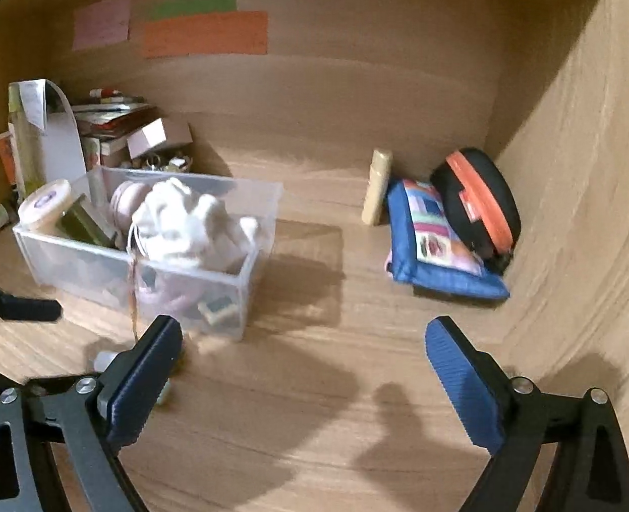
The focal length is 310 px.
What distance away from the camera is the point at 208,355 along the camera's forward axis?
23.2 cm

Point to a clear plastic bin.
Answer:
(257,202)

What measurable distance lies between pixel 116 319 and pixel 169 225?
0.386 feet

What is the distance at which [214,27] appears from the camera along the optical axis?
0.33m

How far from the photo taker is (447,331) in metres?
0.10

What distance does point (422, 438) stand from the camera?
18.9 cm

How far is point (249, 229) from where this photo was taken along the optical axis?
0.24m

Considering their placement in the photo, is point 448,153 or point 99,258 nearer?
point 99,258

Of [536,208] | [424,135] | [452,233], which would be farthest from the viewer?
[424,135]

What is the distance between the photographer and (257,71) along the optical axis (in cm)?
36.4

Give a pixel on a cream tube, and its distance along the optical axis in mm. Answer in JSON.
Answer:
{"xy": [378, 187], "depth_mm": 381}

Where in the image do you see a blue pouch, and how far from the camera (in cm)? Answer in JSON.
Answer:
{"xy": [439, 248], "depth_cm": 28.4}

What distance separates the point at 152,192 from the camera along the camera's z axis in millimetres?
212

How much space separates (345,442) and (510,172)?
1.043ft

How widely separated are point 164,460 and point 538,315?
0.31m

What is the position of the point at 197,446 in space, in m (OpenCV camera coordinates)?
(-0.076, 0.129, 0.170)

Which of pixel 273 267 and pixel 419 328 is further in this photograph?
pixel 273 267

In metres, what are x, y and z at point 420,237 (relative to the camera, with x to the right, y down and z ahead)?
(0.104, -0.017, 0.292)

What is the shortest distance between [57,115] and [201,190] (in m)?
0.26

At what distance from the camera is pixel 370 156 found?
1.355ft
